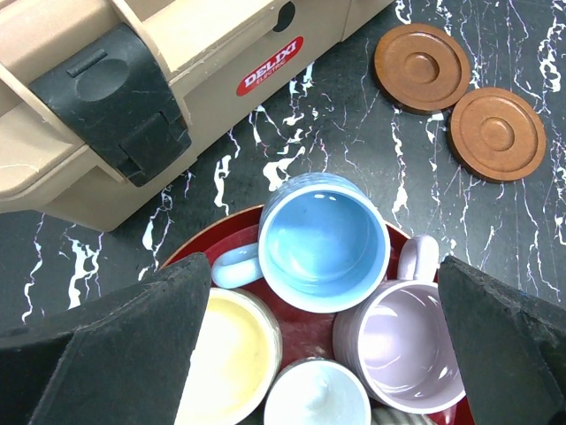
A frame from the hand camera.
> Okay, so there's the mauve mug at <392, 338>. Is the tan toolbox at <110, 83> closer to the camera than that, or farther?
closer
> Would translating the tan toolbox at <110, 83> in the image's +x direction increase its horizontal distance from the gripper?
nope
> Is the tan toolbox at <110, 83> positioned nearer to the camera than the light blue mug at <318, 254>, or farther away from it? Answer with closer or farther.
closer
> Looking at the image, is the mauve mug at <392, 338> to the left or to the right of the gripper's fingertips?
right
